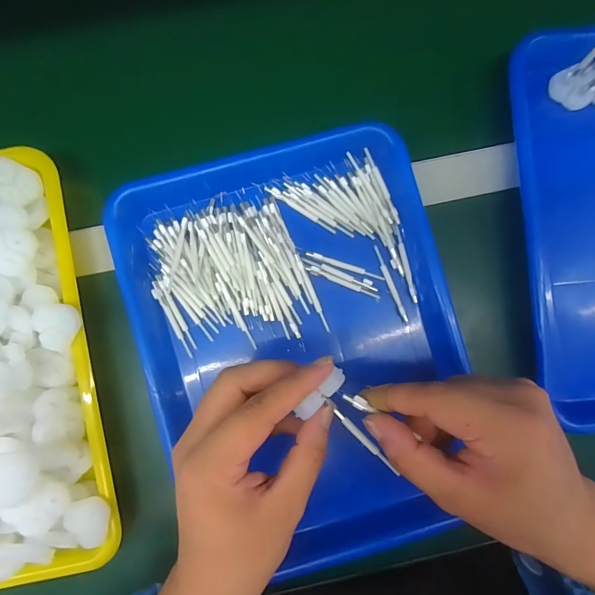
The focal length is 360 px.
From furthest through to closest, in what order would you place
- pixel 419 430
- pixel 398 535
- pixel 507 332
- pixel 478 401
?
pixel 507 332 → pixel 398 535 → pixel 419 430 → pixel 478 401

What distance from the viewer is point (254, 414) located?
0.191 metres

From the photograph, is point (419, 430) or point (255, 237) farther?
point (255, 237)

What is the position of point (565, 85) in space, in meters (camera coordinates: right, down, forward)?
(0.230, -0.182, 0.309)

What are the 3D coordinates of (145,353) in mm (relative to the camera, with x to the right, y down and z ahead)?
(-119, 45, 291)

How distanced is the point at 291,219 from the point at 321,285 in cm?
6.2

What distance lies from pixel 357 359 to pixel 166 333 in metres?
0.165

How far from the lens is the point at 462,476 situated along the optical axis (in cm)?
18.9

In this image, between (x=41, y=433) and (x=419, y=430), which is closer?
(x=419, y=430)

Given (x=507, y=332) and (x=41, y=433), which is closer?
(x=41, y=433)

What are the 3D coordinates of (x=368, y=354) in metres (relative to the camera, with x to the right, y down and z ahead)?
(0.063, 0.050, 0.315)

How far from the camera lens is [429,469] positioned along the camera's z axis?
0.192 metres

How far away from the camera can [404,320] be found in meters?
0.309

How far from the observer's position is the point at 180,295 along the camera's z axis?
0.308 m

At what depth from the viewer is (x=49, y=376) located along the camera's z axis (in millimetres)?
296

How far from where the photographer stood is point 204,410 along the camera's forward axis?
212mm

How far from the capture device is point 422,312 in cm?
30.7

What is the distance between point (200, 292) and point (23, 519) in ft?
0.678

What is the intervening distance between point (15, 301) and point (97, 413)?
0.106m

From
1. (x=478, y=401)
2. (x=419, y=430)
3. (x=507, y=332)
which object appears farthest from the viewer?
(x=507, y=332)

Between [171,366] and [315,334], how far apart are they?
123mm

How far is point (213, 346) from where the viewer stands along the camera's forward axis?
31.2cm

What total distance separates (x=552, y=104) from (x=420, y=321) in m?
0.225
